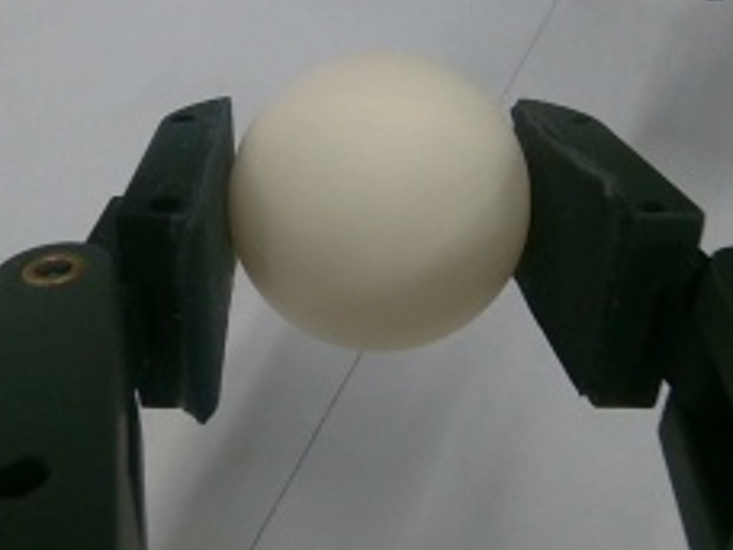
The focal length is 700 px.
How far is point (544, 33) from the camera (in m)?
0.213
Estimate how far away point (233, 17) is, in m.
0.190
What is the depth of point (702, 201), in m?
0.196
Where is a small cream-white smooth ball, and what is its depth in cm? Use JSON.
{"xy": [380, 201], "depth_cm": 8.9}
